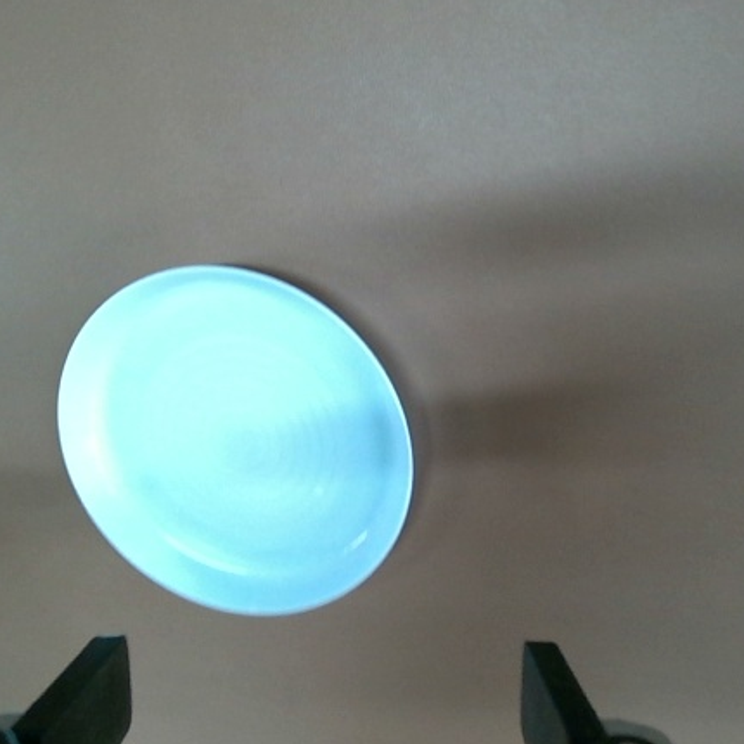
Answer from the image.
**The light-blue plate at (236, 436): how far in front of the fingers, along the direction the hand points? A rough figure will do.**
Approximately 19 centimetres

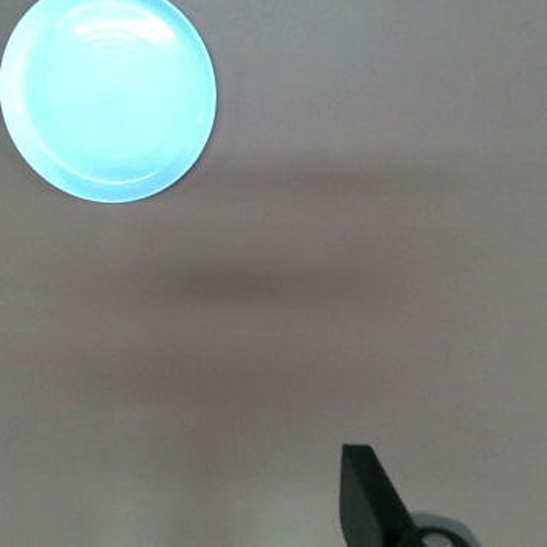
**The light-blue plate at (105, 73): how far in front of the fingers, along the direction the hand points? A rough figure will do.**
Approximately 37 centimetres

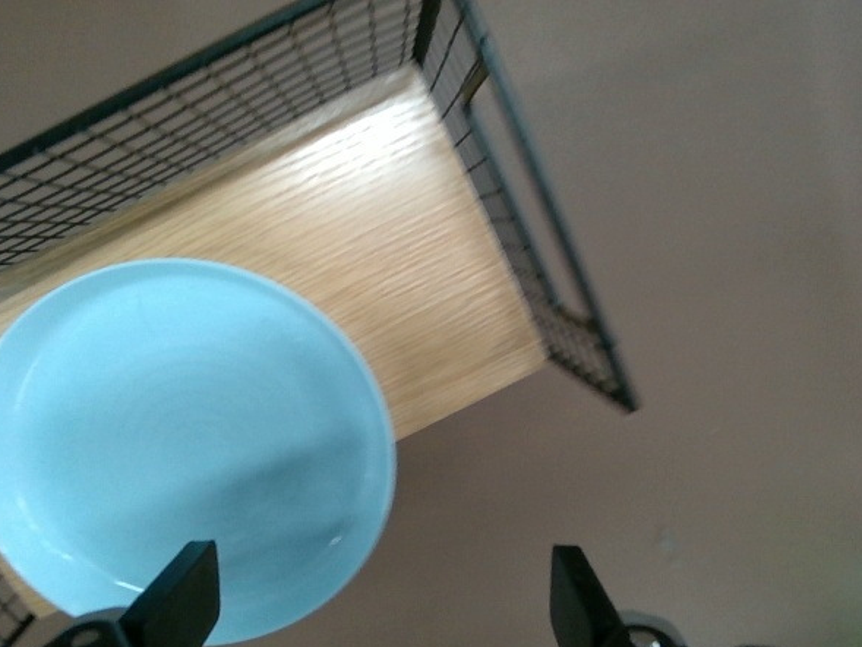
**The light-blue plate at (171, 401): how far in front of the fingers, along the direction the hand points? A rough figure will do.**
Approximately 8 centimetres

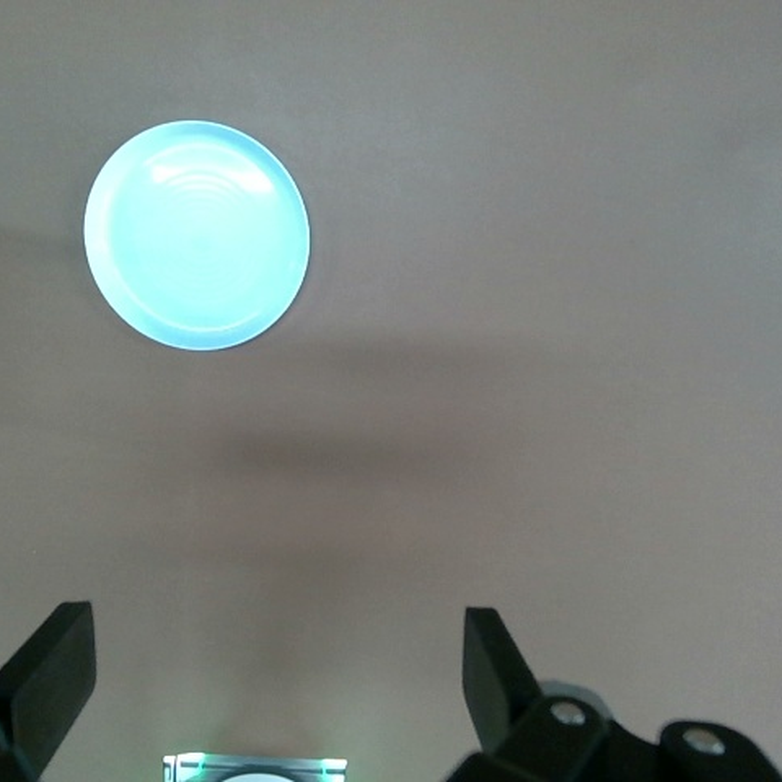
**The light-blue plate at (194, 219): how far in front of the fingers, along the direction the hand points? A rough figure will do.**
Approximately 39 centimetres

